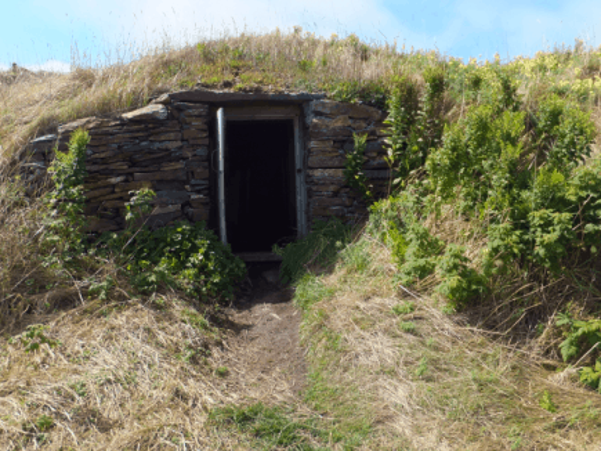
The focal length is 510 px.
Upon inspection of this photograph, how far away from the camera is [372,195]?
22.1 feet

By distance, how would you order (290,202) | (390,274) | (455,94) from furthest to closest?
(290,202) → (455,94) → (390,274)

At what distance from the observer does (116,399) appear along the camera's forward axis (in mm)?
4114

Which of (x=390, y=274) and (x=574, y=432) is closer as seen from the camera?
(x=574, y=432)

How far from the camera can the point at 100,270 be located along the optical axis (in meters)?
5.56

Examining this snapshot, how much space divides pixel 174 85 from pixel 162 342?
3.78 metres

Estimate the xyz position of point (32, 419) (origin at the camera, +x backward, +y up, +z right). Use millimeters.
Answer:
(-3807, -1390, -1927)

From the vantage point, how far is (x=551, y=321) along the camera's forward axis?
4393 millimetres

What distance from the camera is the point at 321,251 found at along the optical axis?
250 inches

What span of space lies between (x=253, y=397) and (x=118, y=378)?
112 cm

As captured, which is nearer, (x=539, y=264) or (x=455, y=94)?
(x=539, y=264)

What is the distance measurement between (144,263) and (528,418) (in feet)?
13.2

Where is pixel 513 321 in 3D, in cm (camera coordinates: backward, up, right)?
(-450, -83, 186)

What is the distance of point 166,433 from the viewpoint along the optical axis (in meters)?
3.81

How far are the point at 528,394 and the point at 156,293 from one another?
3618mm

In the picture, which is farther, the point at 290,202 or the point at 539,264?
the point at 290,202

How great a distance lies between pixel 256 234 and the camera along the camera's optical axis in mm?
10558

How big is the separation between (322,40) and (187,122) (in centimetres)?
398

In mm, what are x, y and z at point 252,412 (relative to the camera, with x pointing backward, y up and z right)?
(-4082, -1449, -374)

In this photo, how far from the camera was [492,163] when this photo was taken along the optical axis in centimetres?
473

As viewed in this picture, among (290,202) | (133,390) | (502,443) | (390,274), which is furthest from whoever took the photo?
(290,202)

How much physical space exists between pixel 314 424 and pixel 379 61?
5757 mm

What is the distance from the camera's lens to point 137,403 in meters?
4.10
